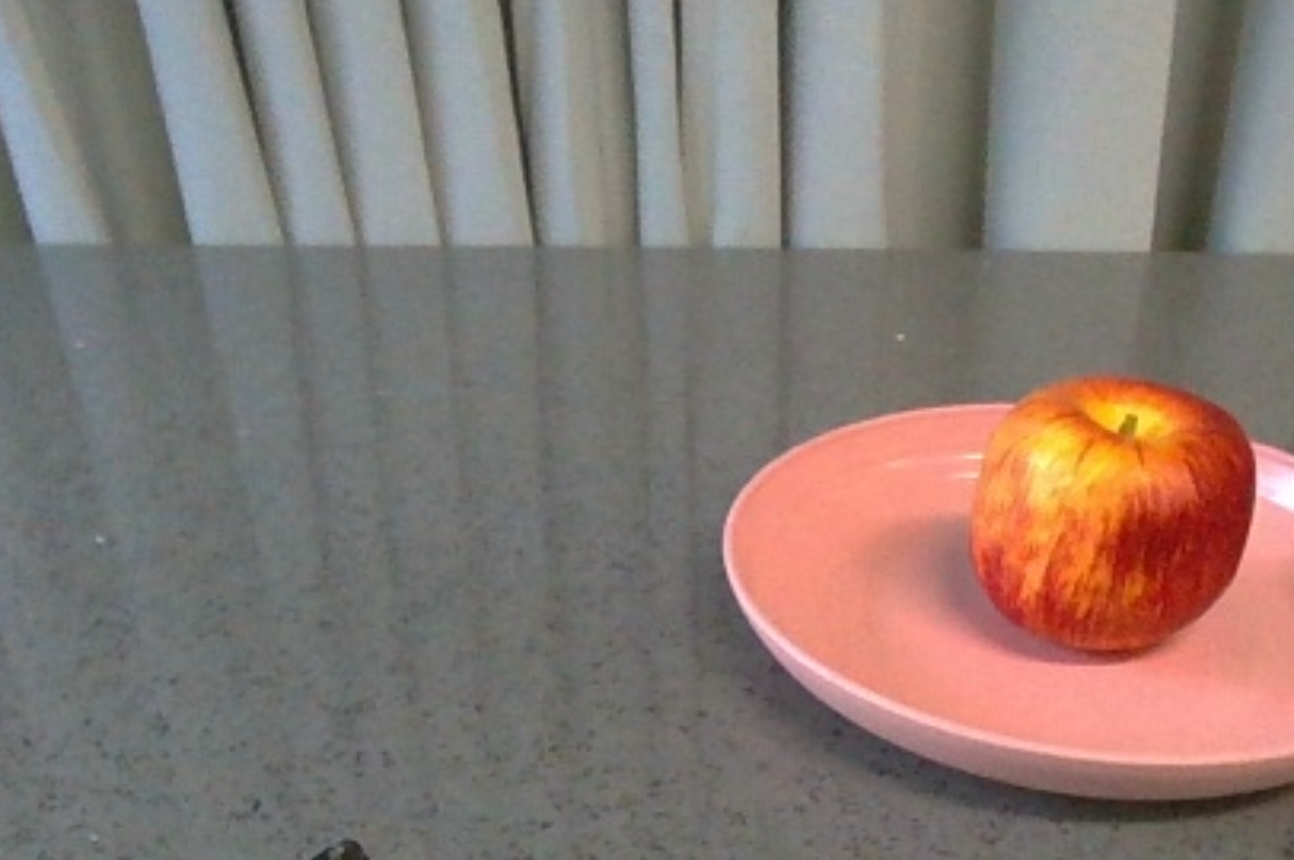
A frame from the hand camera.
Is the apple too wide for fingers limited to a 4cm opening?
yes
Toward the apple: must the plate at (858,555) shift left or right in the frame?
right
